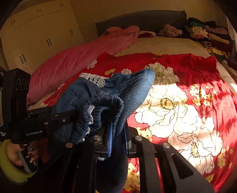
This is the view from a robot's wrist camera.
Query: I want to know how far the point at (x=132, y=129) is from the camera. (in centimeters)
Result: 9.7 centimeters.
Query: camera to the gathered waistband seen at (x=103, y=108) distance pls
(in centimeters)
Result: 12.2 centimeters.
Query: how much further back is the point at (x=170, y=64) compared to the point at (x=175, y=158)
(in centimeters)
Result: 27.4 centimeters.
Query: Compute the norm of the vector from the point at (x=60, y=65) to the gathered waistband seen at (x=103, y=108). (in centimeters)
Result: 55.2 centimeters.
Query: Estimate how far from the lens the point at (x=190, y=134) is. (in centimeters)
Result: 12.6 centimeters.
Query: How far into the scene is the point at (x=176, y=90), counting from the camera in centimeters?
Result: 23.1 centimeters.
Query: how far is it the point at (x=88, y=35) to the point at (x=176, y=90)
(in centimeters)
Result: 292.2 centimeters.
Query: I want to know how far the point at (x=60, y=65) is from the camera. (in centimeters)
Result: 48.2 centimeters.
